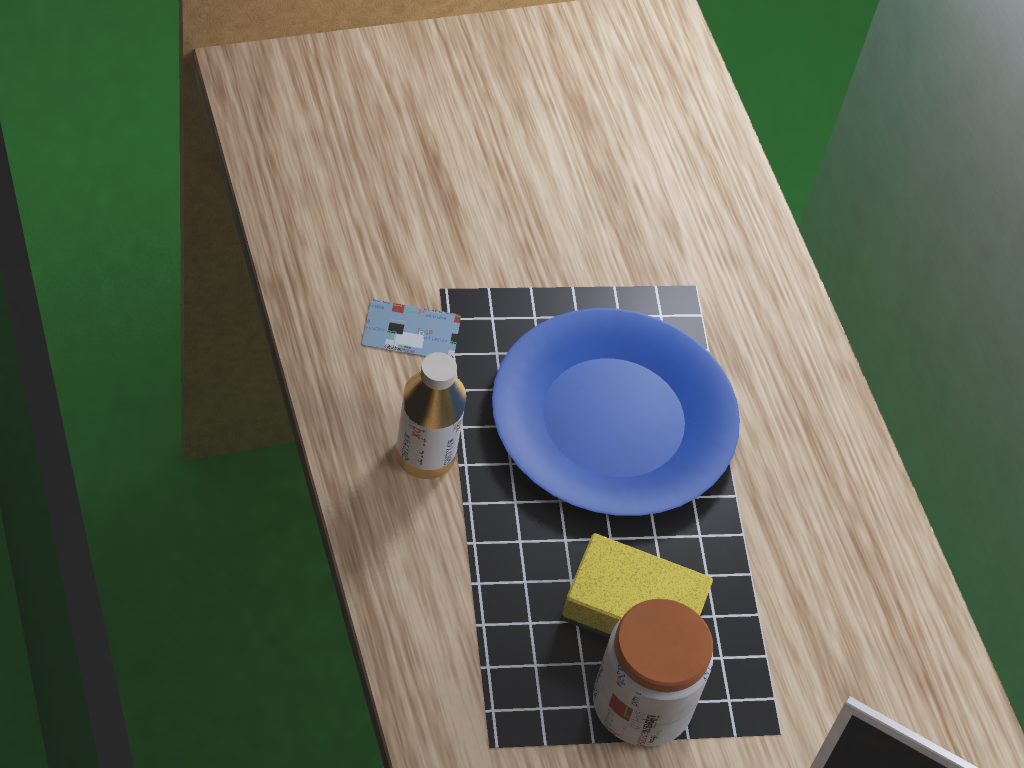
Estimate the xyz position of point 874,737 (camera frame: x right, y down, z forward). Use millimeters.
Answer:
(272, 266, 1660)

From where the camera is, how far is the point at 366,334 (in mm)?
2052

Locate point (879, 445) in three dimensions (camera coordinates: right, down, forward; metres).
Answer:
(0.341, 0.057, 2.051)

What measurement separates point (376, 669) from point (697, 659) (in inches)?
10.91

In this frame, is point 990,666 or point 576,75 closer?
point 990,666

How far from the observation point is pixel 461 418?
6.303 ft

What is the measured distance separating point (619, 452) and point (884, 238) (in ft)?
2.37

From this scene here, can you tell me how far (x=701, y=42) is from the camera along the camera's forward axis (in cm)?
232.0

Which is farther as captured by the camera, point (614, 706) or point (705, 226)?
point (705, 226)

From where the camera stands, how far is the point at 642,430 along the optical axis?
6.638 feet

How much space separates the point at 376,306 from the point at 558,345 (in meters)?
0.17

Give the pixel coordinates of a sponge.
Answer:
[626, 585]

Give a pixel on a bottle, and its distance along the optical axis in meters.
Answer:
(431, 418), 1.893 meters

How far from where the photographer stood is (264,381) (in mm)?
2755

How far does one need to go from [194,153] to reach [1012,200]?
33.97 inches

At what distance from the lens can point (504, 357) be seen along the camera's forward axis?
2035 millimetres

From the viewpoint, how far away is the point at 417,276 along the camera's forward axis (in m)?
2.10

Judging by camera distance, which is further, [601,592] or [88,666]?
[601,592]

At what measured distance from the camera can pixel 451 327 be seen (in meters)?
2.07
